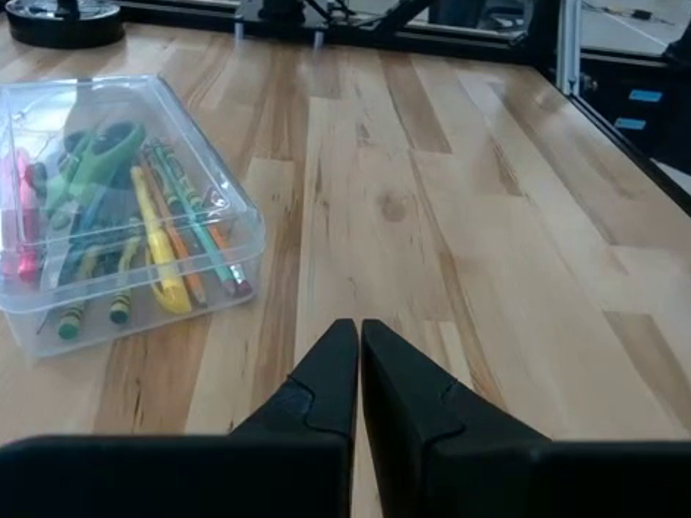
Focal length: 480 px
The depth of the surface at x=222, y=99 is 466 millimeters.
From the camera, the surface at x=407, y=81 is more distant than the surface at x=459, y=241 by 243 millimeters.
Comparing the surface at x=583, y=263 and the surface at x=527, y=166, the more distant object is the surface at x=527, y=166.
The depth of the surface at x=147, y=307 is 237 millimeters.
Along the camera's viewing axis, the surface at x=326, y=159 is 398 millimeters out.
